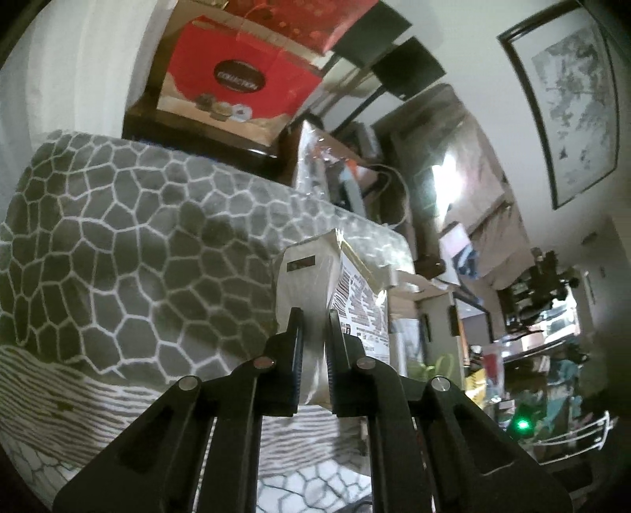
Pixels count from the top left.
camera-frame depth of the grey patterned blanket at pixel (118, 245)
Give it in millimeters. around 160 millimetres
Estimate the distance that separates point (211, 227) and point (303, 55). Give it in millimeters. around 491 millimetres
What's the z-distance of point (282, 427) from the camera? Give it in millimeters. around 182 millimetres
